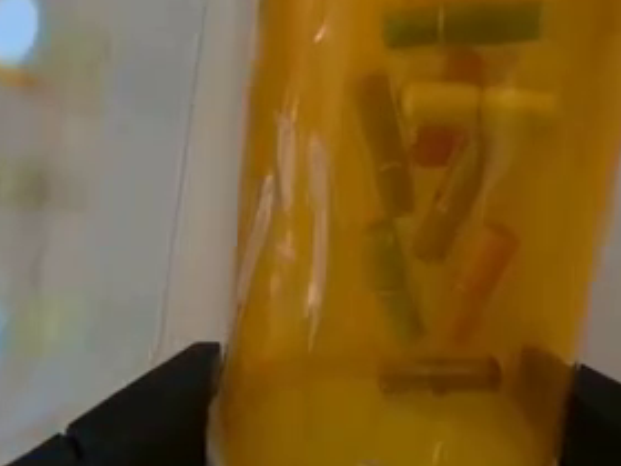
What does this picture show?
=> It is a blurry close-up of a see-through orange container with small colored tube-shaped pieces inside, between two black gripper fingers.
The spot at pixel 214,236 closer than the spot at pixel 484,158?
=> Nope
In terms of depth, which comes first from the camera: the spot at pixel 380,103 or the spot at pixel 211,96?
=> The spot at pixel 380,103
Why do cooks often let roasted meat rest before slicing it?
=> Resting helps the meat keep more of its juices when it is cut.
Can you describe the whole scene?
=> A shiny, see-through orange container fills much of the view, with several small cylinder-shaped pieces visible through its side. Black gripper fingers are at the lower left and lower right. The background is pale and out of focus, with a few soft patches of color on the left.
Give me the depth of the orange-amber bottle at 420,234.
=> 66 mm
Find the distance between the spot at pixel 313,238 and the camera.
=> 69 mm
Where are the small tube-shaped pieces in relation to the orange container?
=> The small tube-shaped pieces are inside the orange container.
